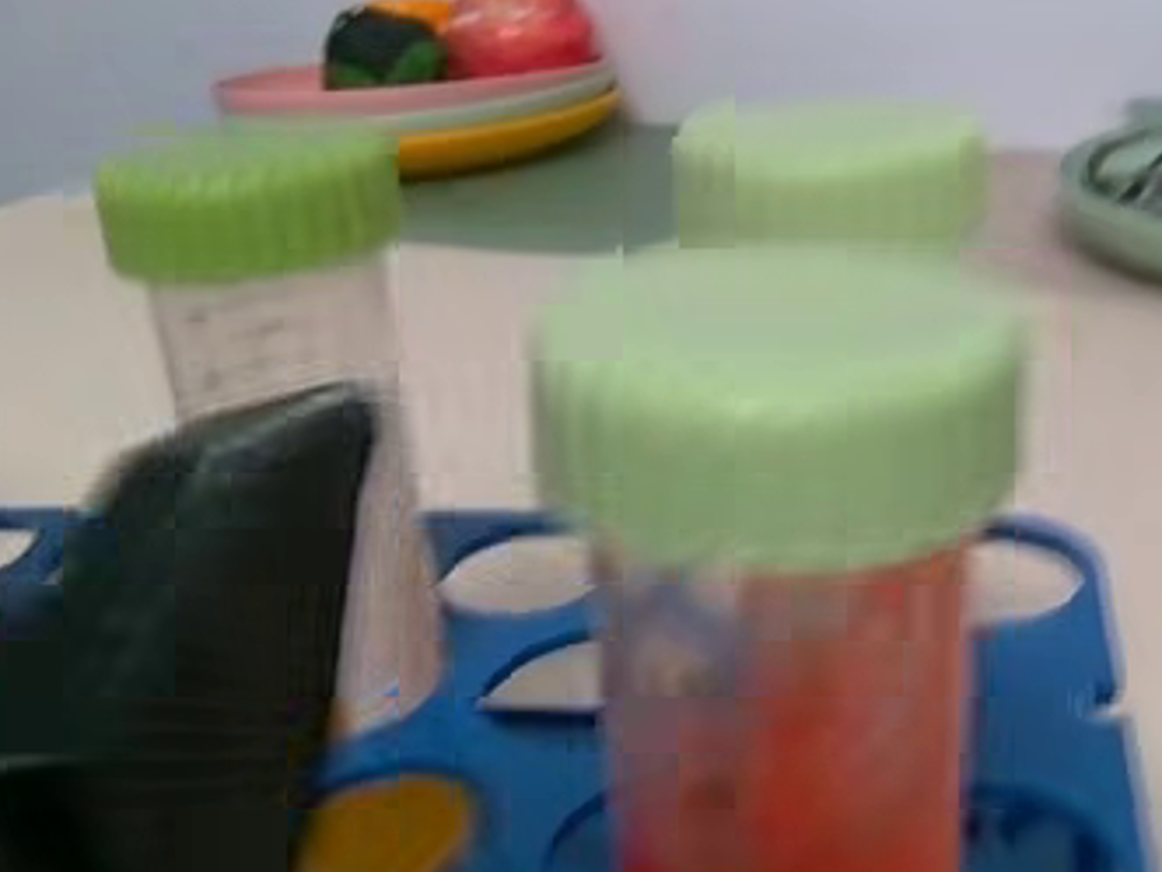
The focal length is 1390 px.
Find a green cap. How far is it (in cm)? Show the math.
Position in the image: (747, 407)
Opposite edges: (533, 409), (1020, 409)
Apparent span = 1020 − 533 = 487 px
Actual span ≈ 3.3 cm
Distance from the camera = focal length × actual span ÷ apparent span = 1390 × 3.3 ÷ 487 = 9.4 cm
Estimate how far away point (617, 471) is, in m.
0.09
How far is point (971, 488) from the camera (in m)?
0.09
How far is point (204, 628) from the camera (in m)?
0.07
